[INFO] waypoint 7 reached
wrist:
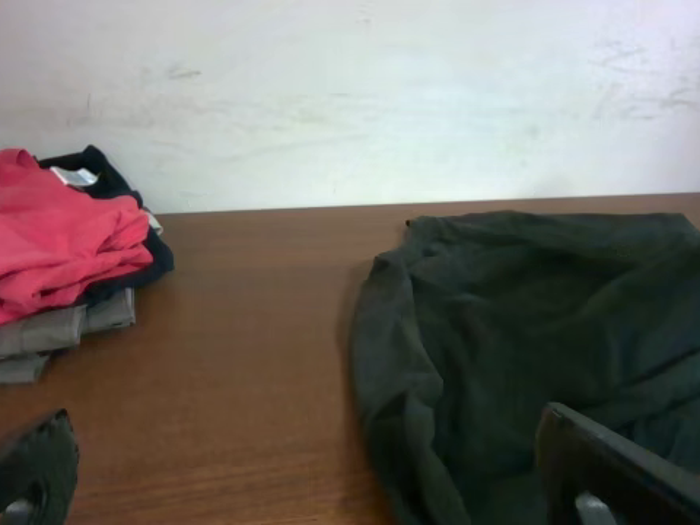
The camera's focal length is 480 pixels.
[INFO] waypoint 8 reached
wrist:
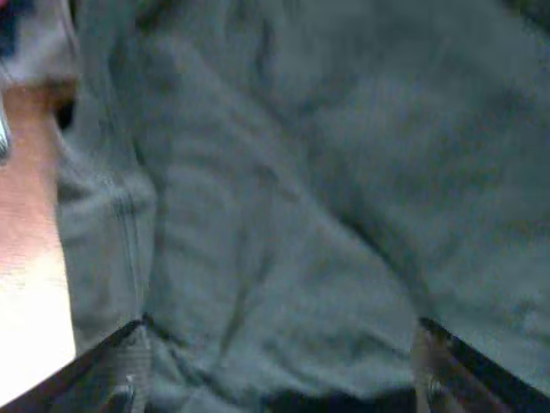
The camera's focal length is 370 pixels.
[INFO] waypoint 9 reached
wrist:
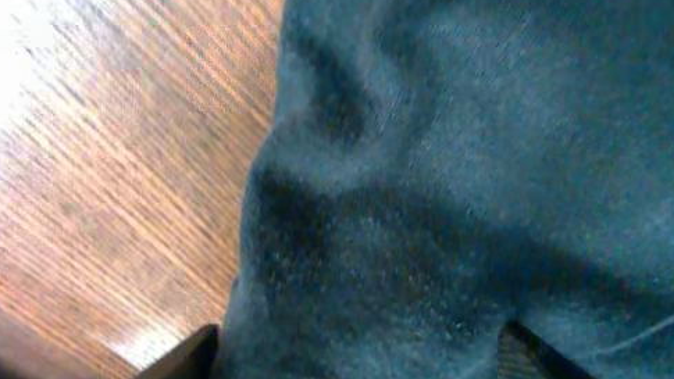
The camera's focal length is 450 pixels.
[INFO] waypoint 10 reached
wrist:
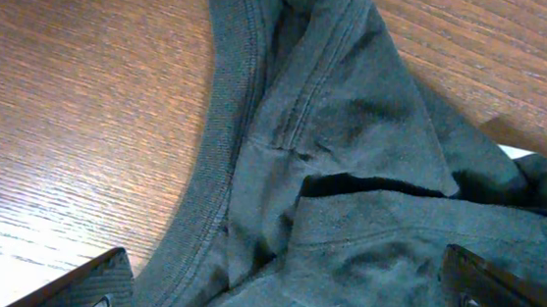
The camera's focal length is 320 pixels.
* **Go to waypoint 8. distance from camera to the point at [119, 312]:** 22.4 centimeters
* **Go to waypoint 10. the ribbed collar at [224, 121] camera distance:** 15.5 centimeters
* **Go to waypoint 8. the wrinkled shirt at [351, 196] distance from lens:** 20.9 centimeters
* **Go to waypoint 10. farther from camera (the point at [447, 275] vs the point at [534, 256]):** The point at [534, 256]
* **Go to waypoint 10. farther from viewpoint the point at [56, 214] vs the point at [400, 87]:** The point at [56, 214]
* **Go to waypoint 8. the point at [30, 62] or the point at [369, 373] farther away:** The point at [369, 373]
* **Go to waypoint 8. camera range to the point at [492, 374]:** 6.4 centimeters
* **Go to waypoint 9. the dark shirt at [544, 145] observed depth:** 7.7 centimeters
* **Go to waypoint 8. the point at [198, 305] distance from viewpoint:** 22.5 centimeters
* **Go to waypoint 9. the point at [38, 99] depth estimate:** 8.9 centimeters
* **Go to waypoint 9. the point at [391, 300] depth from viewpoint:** 8.4 centimeters
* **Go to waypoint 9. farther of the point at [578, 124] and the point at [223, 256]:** The point at [223, 256]
